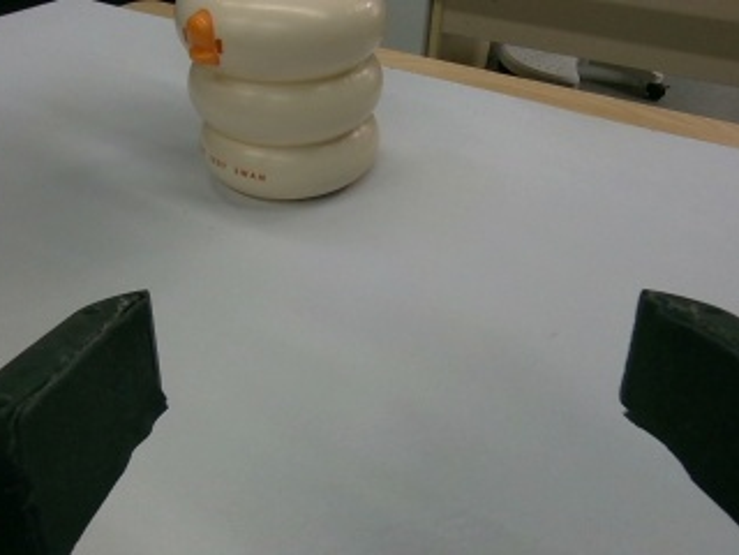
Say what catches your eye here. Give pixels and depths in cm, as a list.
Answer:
- holder (285, 105): 23.3 cm

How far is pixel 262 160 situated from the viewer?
251 mm

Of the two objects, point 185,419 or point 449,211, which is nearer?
point 185,419

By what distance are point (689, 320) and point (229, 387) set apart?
152 millimetres

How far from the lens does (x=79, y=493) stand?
0.065 m

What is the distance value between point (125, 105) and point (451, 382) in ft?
1.025

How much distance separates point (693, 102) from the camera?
1.836 m

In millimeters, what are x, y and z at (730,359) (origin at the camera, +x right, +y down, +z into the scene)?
(51, 12, 73)

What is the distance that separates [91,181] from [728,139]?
17.46 inches

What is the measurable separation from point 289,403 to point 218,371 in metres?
0.032

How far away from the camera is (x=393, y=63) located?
464 mm

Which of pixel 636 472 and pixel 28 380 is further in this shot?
pixel 636 472

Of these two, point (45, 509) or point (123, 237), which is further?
point (123, 237)

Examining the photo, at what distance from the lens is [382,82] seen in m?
0.266

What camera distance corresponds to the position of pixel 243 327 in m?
0.208

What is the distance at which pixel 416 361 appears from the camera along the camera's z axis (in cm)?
19.9

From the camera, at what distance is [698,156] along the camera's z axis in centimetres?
32.8

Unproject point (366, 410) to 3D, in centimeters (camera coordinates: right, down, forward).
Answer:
(-0.2, 4.8, 18.3)
